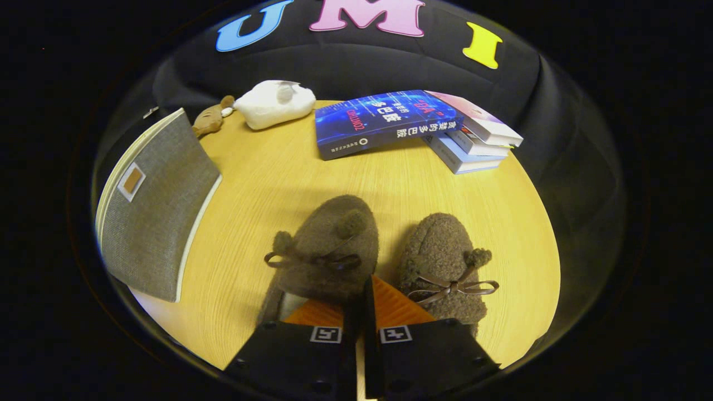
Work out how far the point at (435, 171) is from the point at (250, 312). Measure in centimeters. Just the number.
36.5
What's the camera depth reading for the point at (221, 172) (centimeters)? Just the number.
27.7
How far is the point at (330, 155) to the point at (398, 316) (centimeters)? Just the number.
27.3
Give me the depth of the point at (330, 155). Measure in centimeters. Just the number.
28.7
